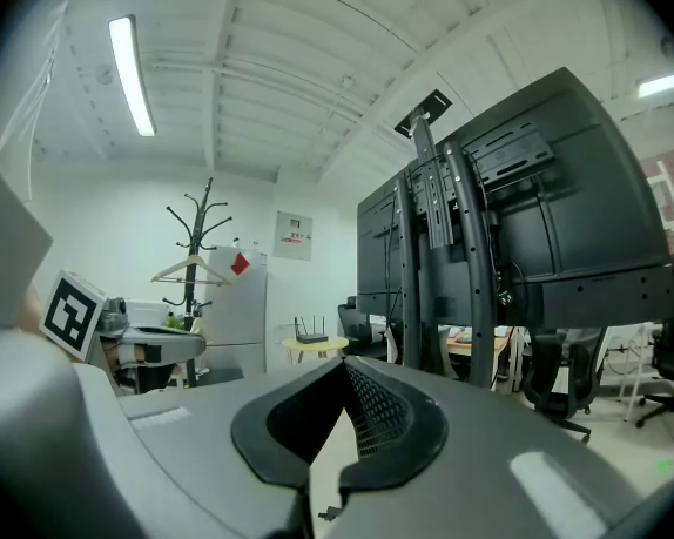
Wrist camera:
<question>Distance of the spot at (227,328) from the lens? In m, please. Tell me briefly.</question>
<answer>1.31 meters.</answer>
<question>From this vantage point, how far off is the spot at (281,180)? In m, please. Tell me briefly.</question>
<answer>Looks like 2.17 meters.</answer>
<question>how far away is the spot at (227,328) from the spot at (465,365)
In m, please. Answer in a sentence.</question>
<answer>I get 1.92 meters.</answer>
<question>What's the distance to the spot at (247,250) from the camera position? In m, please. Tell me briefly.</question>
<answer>Depth: 1.51 meters.</answer>
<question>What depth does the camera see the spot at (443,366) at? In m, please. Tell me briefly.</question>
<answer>Around 0.98 meters.</answer>
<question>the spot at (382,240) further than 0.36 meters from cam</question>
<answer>yep</answer>
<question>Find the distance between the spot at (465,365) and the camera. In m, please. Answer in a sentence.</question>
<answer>It's about 1.04 meters away.</answer>
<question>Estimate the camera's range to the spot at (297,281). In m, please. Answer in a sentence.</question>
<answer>It's roughly 2.08 meters from the lens.</answer>
